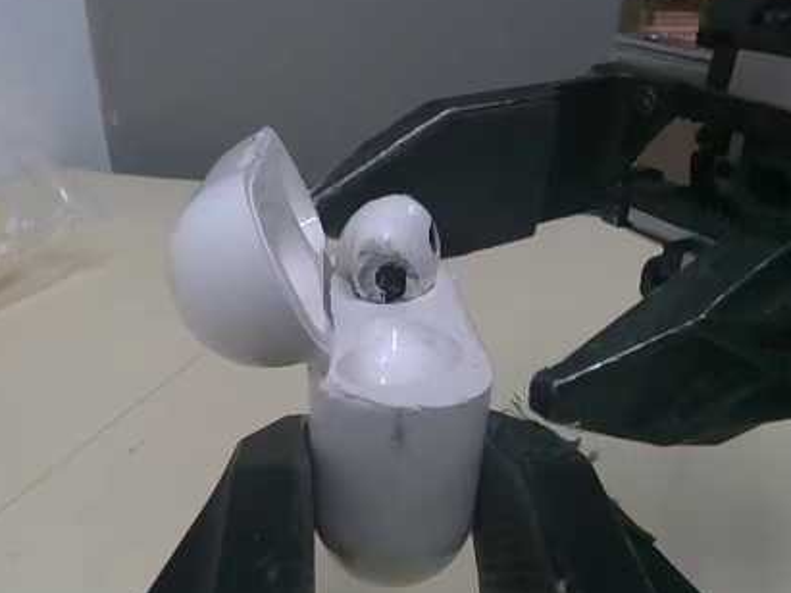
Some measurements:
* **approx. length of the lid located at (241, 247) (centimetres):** 3
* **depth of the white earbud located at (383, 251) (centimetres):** 8
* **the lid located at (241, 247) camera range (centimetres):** 8
